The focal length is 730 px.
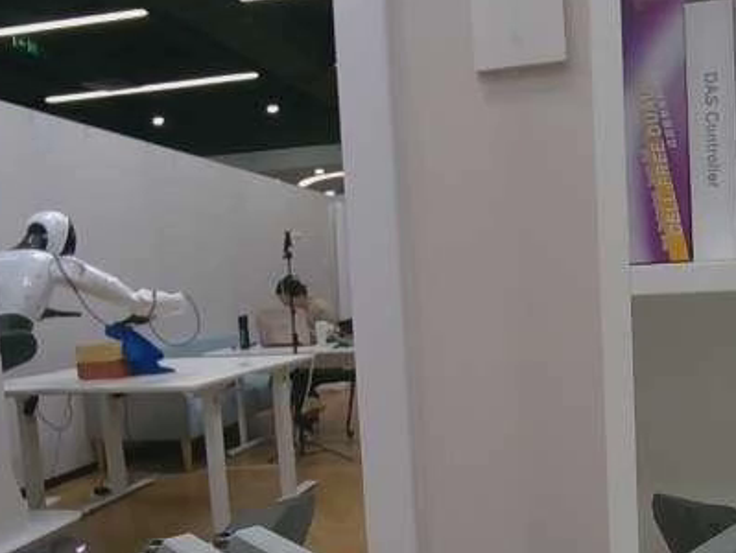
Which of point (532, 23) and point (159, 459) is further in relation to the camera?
point (159, 459)

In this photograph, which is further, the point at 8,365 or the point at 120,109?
the point at 120,109

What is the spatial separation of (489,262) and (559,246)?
69 millimetres

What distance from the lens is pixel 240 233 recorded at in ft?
19.99

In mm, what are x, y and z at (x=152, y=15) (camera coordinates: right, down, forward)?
(-1867, -2268, 6815)

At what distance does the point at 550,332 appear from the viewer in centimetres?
68.1

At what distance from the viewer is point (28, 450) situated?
3.32 metres

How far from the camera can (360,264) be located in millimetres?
738

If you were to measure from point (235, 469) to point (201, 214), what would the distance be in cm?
212.3

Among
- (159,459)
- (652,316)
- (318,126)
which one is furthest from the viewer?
(318,126)

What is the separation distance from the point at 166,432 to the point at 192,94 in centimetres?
375.3

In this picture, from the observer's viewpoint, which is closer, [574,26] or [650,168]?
[650,168]

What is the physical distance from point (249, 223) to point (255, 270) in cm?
38.2

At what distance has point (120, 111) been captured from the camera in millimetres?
7270

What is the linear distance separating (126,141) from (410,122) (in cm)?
465.9

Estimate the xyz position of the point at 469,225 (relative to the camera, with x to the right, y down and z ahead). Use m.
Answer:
(0.099, -0.049, 0.708)

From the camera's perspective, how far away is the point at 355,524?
3199mm

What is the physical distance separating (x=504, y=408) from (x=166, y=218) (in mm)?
4888

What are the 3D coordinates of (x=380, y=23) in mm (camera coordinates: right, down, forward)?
(14, -242, 724)

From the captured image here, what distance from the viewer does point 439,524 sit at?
0.72m

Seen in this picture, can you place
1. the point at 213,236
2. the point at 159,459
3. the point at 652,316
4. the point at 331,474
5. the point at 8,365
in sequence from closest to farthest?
the point at 652,316 < the point at 8,365 < the point at 331,474 < the point at 159,459 < the point at 213,236

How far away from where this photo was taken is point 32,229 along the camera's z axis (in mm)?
2904

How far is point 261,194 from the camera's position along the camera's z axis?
6429 mm
